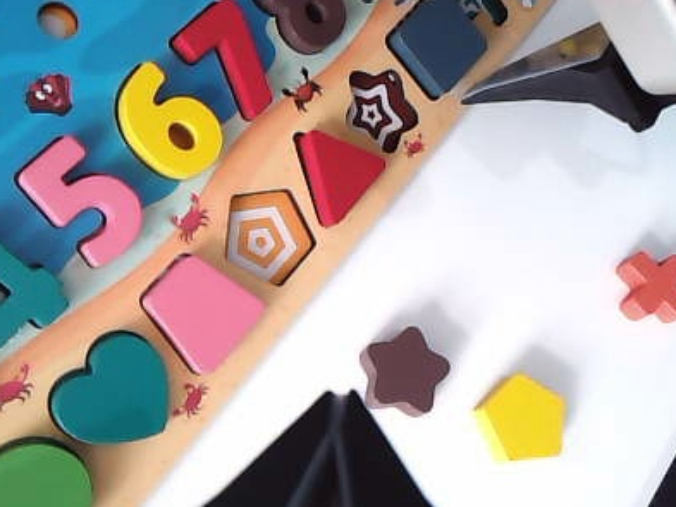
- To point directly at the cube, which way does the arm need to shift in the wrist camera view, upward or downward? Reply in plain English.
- It's up.
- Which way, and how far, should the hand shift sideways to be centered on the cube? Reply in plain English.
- That's 0.8 inches to the right.
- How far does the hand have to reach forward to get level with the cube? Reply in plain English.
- 9.0 inches from the fingertips.
